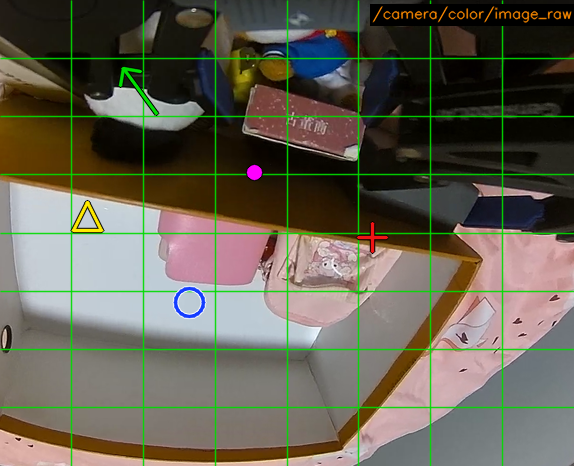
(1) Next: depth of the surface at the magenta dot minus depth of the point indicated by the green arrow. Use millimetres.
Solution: 96 mm
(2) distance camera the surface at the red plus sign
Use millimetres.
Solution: 155 mm
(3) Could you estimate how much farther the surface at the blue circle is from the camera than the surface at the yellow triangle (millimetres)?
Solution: 61 mm
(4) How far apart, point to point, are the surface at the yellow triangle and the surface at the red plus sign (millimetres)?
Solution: 197 mm
